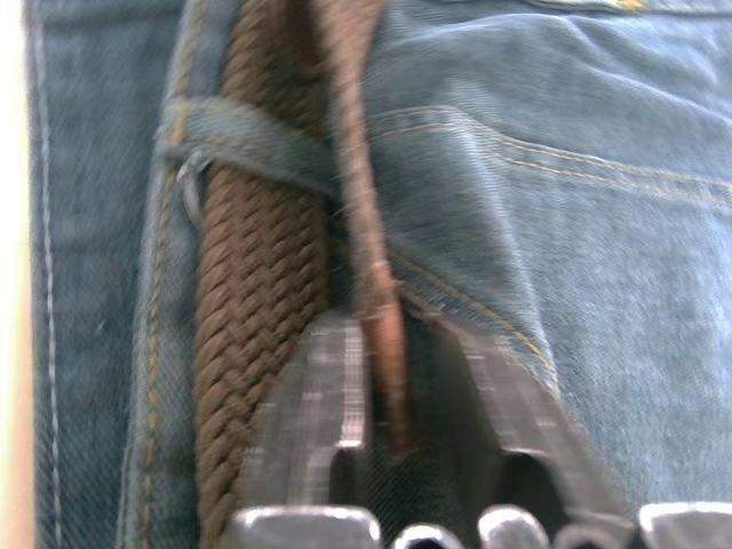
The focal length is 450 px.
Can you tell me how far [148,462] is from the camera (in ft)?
0.321

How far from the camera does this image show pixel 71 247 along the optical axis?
112 millimetres

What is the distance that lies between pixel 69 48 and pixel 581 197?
0.164 metres

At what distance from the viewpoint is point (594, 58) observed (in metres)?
0.169

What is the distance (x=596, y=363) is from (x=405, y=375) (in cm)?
6.9

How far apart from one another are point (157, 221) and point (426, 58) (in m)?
0.096

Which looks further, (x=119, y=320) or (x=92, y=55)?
(x=92, y=55)

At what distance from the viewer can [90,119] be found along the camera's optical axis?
12.6 cm

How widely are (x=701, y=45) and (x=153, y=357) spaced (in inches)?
9.47

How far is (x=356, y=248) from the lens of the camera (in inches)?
3.42

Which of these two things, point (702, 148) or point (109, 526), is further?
point (702, 148)

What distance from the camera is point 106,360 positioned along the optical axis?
104 millimetres

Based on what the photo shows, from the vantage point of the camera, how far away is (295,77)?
0.440 feet

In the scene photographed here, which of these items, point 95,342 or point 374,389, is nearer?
point 374,389

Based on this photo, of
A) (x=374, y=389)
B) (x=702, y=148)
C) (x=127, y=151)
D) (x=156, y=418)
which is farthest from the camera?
(x=702, y=148)

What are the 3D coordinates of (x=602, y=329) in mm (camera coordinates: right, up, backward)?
(68, -16, -129)

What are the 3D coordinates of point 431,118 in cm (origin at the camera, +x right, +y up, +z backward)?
(1.9, 4.5, -13.1)

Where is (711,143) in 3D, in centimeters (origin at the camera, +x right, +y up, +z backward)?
(13.4, 5.0, -17.3)

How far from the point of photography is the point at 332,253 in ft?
0.390

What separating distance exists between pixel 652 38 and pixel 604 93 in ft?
0.151

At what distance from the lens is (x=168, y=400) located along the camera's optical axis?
10.3cm

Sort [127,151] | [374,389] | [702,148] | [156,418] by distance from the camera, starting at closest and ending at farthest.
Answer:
[374,389]
[156,418]
[127,151]
[702,148]

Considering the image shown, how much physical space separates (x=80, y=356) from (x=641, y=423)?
14.5 cm
